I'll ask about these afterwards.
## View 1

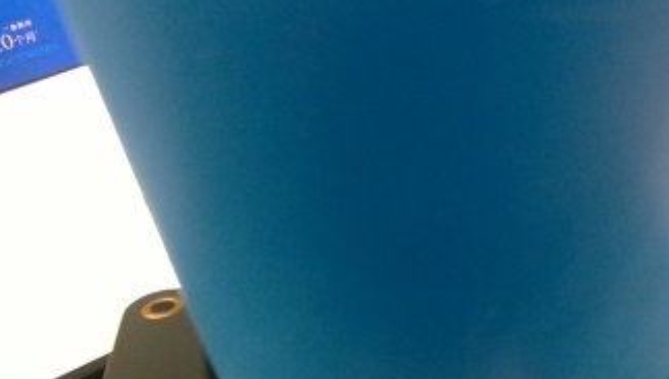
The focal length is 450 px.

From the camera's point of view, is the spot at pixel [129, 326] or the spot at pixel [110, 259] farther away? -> The more distant is the spot at pixel [110, 259].
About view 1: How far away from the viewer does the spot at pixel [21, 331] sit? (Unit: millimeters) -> Looks like 160 millimeters.
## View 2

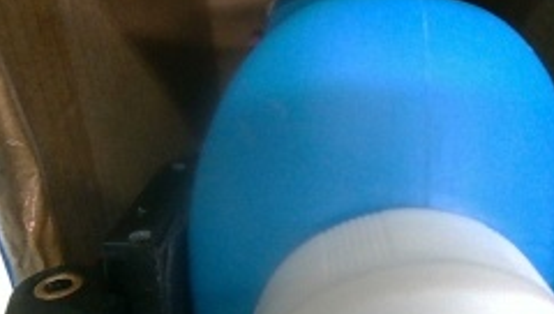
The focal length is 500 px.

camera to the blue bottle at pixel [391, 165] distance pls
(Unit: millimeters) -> Depth: 64 millimeters.
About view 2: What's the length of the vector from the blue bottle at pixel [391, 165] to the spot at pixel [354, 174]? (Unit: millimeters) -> roughly 5 millimeters
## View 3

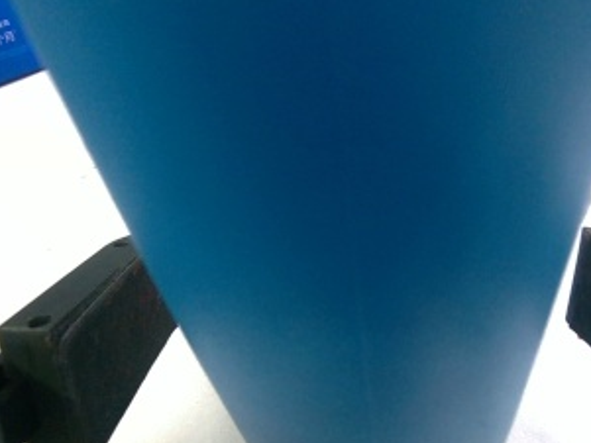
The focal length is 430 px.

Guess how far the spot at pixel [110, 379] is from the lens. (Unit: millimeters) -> 70 millimeters or so.
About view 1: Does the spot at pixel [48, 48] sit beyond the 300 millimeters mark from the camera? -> yes
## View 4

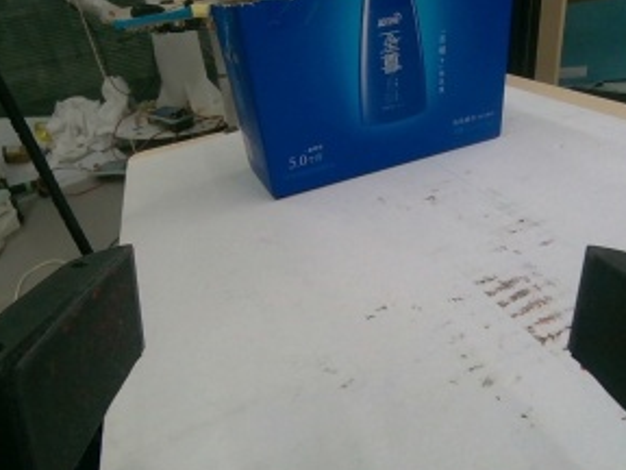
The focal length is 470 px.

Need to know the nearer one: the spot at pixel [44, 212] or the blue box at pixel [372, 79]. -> Should be the blue box at pixel [372, 79].
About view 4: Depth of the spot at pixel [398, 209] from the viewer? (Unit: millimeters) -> Close to 386 millimeters.
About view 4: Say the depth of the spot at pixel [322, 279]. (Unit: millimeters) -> Somewhere near 319 millimeters.
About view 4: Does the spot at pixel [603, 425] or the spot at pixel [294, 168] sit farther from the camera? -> The spot at pixel [294, 168] is farther.
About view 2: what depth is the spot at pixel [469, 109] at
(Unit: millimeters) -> Somewhere near 63 millimeters.
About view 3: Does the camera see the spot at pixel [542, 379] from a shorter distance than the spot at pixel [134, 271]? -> no
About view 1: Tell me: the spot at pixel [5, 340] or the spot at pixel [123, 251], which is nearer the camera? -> The spot at pixel [5, 340] is in front.
